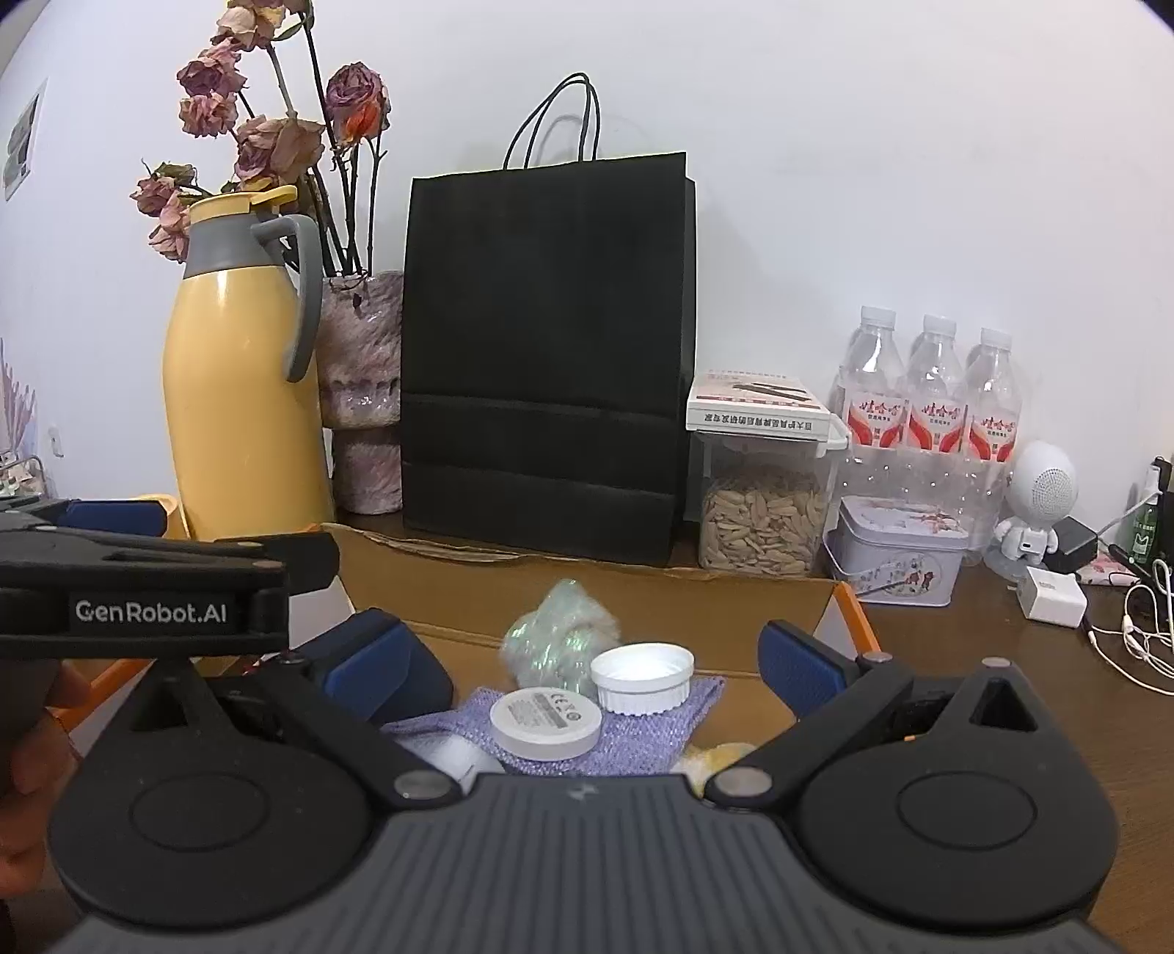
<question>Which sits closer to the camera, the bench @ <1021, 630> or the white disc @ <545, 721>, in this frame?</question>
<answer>The white disc, it seems.</answer>
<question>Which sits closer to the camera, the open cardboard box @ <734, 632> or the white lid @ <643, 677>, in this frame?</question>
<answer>The white lid, it seems.</answer>
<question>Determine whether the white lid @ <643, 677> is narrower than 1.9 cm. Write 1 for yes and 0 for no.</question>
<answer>0</answer>
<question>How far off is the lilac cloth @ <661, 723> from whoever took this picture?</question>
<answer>0.190 m from the camera.</answer>
